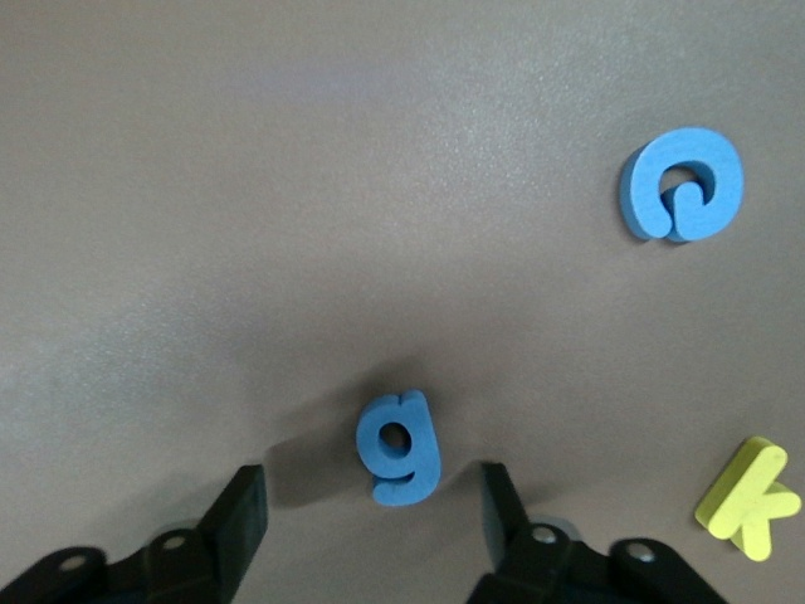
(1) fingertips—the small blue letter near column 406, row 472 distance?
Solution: Right now, the small blue letter near column 406, row 472 is 2.5 centimeters from the gripper tips.
